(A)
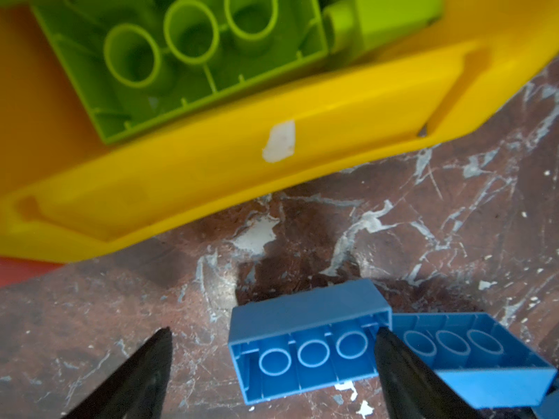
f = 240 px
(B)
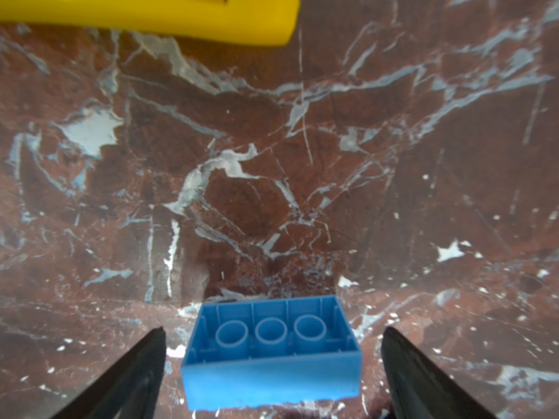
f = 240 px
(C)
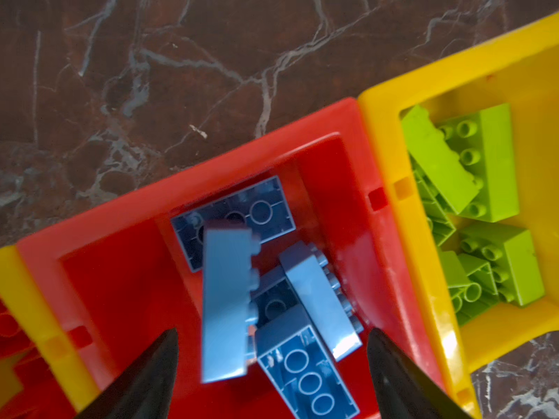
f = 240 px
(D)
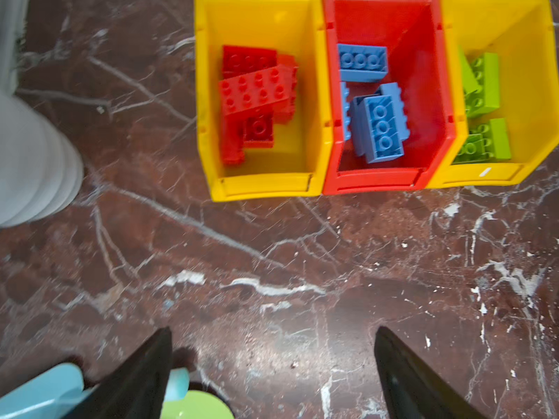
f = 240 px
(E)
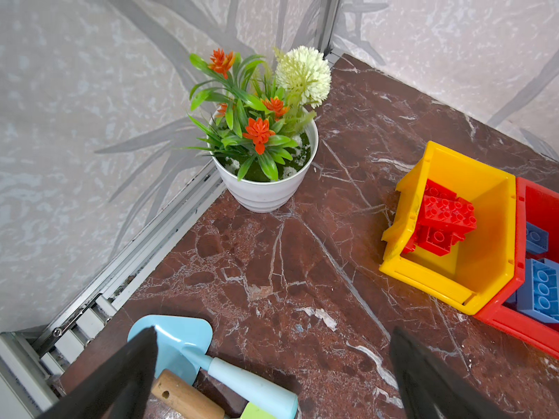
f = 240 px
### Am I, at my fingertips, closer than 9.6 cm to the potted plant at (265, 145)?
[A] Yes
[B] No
B

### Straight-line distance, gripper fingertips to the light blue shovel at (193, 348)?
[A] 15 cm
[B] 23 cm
B

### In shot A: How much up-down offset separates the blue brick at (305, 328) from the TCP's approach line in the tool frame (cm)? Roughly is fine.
Up 1 cm.

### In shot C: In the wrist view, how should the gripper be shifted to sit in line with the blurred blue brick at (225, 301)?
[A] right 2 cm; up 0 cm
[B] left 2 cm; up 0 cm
B

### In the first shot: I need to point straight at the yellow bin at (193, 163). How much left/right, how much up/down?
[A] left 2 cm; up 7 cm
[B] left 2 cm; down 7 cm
A

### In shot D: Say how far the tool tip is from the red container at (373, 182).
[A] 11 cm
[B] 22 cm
B

